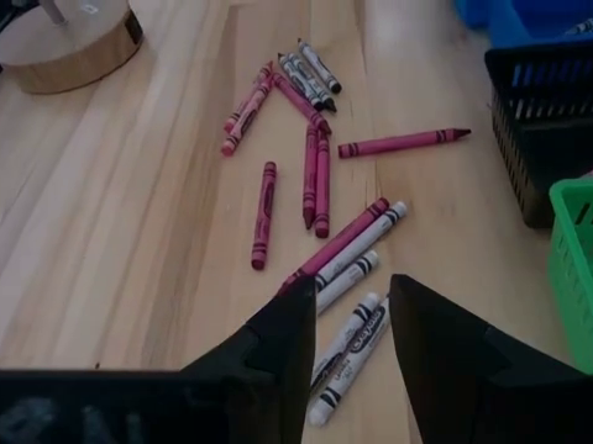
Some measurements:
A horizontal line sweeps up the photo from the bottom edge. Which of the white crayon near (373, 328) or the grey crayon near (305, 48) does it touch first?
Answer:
the white crayon
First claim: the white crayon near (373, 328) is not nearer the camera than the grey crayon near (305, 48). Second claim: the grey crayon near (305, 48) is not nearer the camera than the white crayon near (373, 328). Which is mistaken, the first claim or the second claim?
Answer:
the first claim
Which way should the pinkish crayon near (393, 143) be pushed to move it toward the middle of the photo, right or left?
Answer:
left
